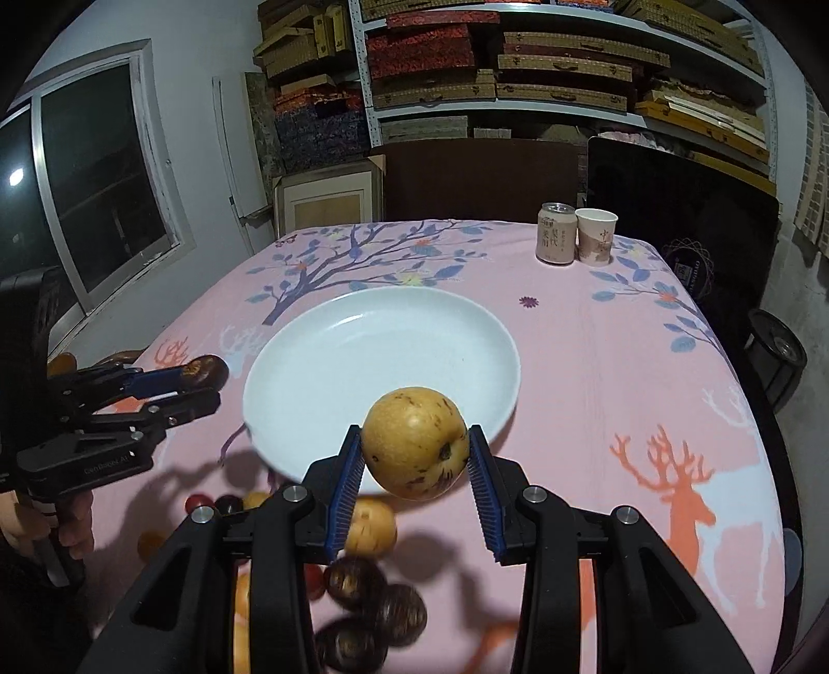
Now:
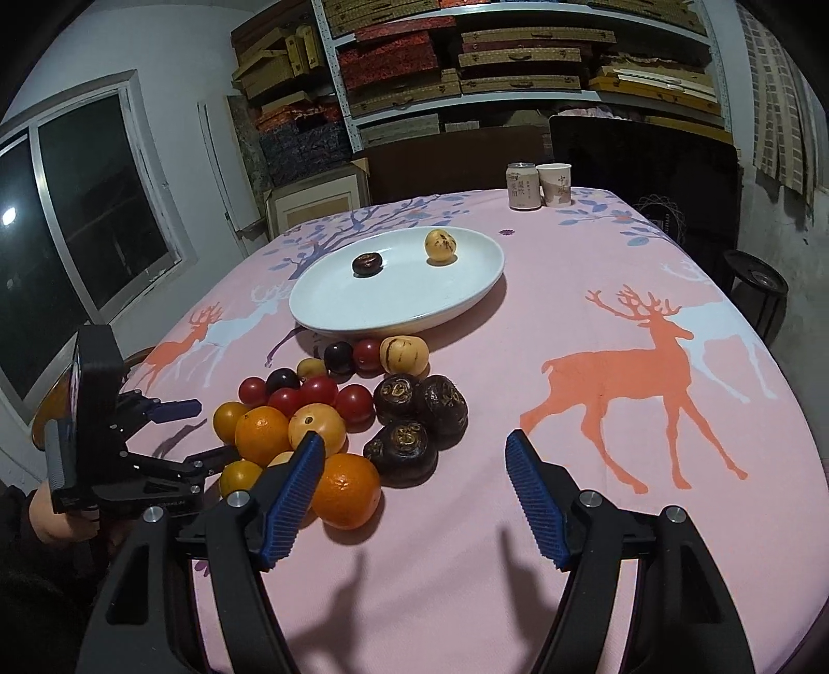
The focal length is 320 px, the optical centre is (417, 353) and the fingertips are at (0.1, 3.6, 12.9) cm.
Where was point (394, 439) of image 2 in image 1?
[339, 644]
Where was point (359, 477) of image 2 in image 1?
out of view
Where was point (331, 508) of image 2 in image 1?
out of view
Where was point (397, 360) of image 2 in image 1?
[353, 545]
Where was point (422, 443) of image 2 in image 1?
[368, 654]
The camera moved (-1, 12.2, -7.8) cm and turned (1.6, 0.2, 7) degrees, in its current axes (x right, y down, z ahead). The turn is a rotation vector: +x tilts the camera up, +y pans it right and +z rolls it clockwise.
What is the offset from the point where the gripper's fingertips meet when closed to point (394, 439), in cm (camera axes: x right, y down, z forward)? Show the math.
In image 1: (339, 644)
Lens distortion: too large to triangulate
Depth by eye ≈ 19.5 cm
Right of the camera ≈ -1.4 cm
Down from the camera ≈ 5.4 cm
From the fingertips = (right, down, depth) − fingertips = (-1.4, 5.4, 19.5) − (0.1, 3.6, 12.9) = (-1.5, 1.8, 6.6) cm
Between the fingers? no
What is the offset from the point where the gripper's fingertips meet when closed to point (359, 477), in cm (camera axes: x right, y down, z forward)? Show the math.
In image 1: out of view, so can't triangulate
Depth by eye ≈ 16.2 cm
Right of the camera ≈ -3.1 cm
Down from the camera ≈ 6.7 cm
From the fingertips = (right, down, depth) − fingertips = (-3.1, 6.7, 16.2) − (0.1, 3.6, 12.9) = (-3.2, 3.1, 3.3) cm
Between the fingers? no
